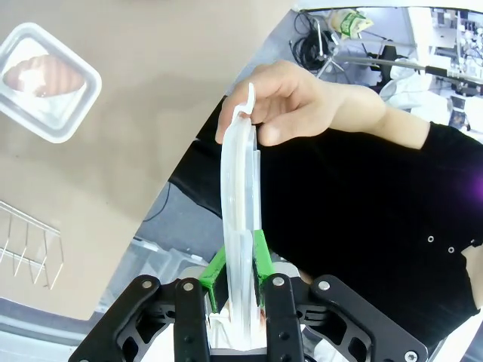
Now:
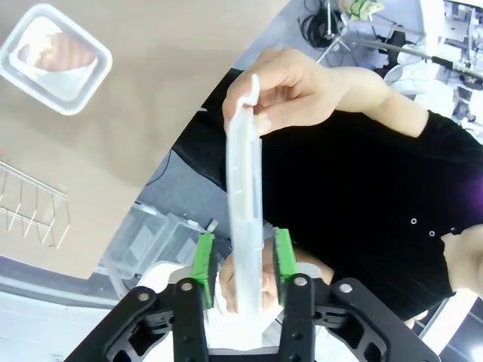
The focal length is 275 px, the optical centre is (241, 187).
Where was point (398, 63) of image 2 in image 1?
[391, 79]
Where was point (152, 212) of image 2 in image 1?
[153, 248]
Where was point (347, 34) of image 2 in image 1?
[339, 54]
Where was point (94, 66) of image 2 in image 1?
[84, 90]
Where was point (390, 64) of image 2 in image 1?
[383, 80]
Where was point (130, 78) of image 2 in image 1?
[123, 103]
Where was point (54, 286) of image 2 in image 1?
[57, 326]
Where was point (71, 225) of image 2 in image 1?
[66, 264]
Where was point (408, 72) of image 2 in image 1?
[402, 86]
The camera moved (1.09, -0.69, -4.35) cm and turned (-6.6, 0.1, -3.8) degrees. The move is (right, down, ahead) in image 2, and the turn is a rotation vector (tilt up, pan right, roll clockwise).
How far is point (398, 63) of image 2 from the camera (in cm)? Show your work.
Same point in image 1: (391, 79)
Lens distortion: too large to triangulate
Depth ≈ 199.9 cm
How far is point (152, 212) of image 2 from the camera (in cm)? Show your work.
Same point in image 1: (153, 248)
Lens distortion: too large to triangulate
Depth ≈ 167.4 cm
